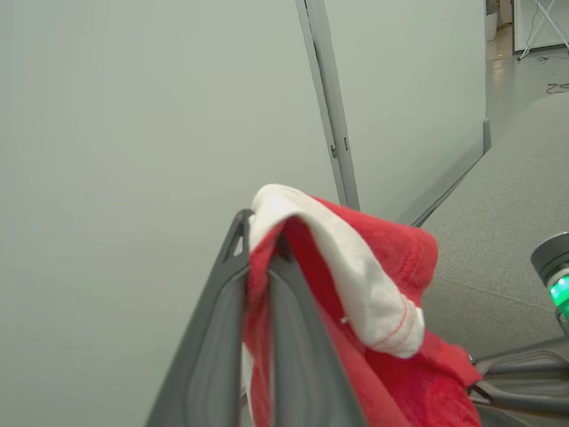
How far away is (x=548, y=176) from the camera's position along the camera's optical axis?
0.639m

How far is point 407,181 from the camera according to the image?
1.033 meters

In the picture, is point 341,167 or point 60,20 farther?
point 341,167

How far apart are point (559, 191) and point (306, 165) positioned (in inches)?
19.22

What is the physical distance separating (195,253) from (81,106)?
1.034 feet

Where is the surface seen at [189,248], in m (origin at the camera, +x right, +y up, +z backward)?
(-0.180, -0.068, -0.536)

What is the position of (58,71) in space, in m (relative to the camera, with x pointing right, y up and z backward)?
(-0.300, 0.190, -0.337)

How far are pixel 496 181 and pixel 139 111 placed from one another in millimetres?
752

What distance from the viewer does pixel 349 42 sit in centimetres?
71.7

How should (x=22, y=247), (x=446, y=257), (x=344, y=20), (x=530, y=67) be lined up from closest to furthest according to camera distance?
(x=22, y=247)
(x=446, y=257)
(x=344, y=20)
(x=530, y=67)

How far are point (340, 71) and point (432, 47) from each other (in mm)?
486

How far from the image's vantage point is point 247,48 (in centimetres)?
52.9

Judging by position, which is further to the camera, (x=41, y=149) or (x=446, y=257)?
(x=446, y=257)

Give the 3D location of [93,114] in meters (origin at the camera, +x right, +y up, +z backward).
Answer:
(-0.275, 0.144, -0.378)

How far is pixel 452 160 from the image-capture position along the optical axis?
1.248m

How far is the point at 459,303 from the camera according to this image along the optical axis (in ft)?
1.648

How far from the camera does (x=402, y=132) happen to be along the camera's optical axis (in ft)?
3.127

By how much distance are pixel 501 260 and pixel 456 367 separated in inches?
16.10

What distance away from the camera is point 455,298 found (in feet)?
1.666

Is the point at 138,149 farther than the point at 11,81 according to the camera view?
Yes

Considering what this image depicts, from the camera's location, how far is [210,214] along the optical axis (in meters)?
0.554

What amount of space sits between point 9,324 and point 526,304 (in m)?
0.744

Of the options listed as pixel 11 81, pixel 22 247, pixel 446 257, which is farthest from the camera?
pixel 446 257
